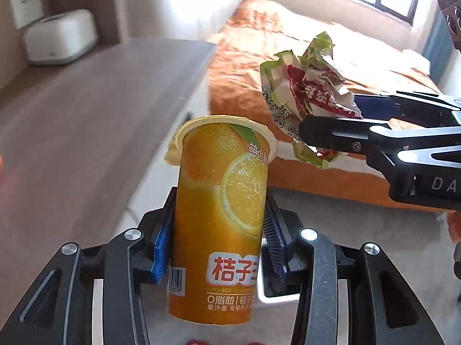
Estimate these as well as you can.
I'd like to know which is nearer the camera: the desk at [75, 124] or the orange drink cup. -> the orange drink cup
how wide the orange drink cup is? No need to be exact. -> roughly 0.04 metres
